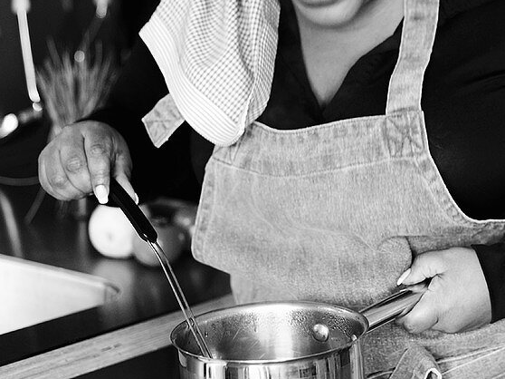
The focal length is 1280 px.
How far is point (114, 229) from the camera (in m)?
1.576
